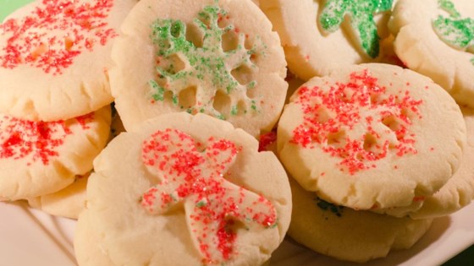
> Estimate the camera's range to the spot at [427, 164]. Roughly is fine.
Around 256 mm
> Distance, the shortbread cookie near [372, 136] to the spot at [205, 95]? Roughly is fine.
Around 59 mm
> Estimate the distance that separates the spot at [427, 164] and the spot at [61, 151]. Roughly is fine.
Around 128 mm
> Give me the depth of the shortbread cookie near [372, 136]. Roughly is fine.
Around 262 mm
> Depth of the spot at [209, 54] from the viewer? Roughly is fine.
Around 271 mm
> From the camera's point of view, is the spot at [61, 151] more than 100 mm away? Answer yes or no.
Yes
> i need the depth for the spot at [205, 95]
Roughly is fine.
Around 268 mm
